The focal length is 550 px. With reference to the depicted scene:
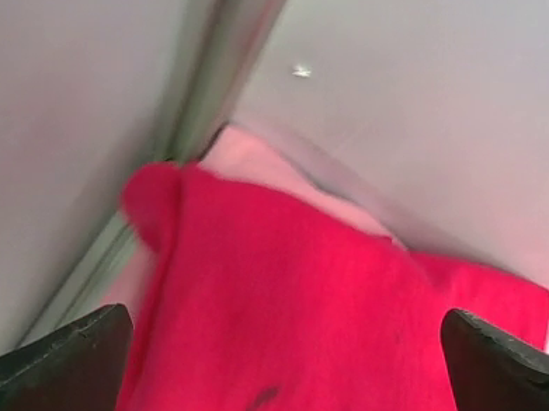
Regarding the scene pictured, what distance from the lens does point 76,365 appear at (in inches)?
4.50

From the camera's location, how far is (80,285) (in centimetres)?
26.8

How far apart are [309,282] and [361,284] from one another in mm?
30

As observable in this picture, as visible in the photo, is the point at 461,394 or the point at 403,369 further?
the point at 403,369

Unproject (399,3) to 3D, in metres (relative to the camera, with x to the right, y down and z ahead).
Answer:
(0.045, -0.072, 0.201)

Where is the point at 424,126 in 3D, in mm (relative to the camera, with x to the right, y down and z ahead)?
(67, -35, 246)

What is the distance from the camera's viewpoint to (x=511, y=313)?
30.1 centimetres

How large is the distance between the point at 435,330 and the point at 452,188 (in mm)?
75

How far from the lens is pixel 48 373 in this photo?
0.102 m

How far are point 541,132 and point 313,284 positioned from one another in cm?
12.0

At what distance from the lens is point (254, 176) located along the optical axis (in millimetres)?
298

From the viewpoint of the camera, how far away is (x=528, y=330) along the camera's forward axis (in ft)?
0.983

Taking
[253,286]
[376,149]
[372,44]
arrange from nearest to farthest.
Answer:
[372,44] → [253,286] → [376,149]

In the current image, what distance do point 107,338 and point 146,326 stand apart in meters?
0.106

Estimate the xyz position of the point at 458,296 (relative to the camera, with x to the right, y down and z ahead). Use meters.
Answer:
(0.102, 0.051, 0.298)

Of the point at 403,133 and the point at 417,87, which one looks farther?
the point at 403,133

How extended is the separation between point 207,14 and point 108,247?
0.421ft

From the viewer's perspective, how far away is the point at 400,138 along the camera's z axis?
0.260 m

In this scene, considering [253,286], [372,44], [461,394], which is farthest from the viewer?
[253,286]

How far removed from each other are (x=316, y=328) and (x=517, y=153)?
11.9 cm

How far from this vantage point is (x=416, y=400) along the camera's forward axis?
0.263 m

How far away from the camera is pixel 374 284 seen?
27.8 cm

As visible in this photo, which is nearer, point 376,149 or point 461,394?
point 461,394
